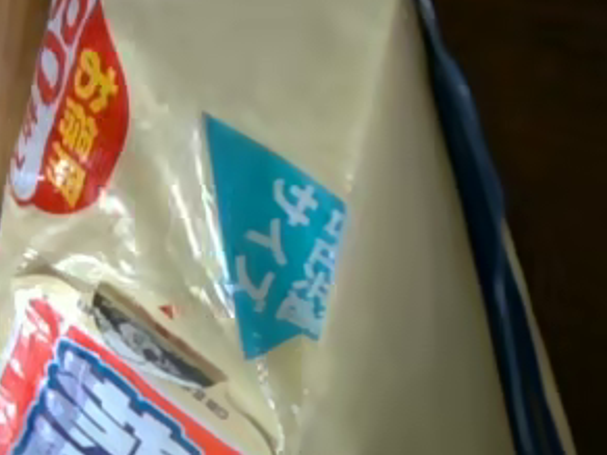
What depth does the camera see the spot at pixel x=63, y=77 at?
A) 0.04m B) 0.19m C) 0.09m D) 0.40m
C
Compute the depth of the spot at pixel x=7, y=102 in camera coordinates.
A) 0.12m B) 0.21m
A
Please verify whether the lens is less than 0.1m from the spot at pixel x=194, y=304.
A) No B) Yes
B
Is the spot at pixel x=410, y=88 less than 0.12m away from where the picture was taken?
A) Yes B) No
A
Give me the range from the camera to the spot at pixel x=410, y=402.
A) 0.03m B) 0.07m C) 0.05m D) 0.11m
B
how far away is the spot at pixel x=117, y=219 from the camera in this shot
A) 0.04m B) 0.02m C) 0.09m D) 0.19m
C
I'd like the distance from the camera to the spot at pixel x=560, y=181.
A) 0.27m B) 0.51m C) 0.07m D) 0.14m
C
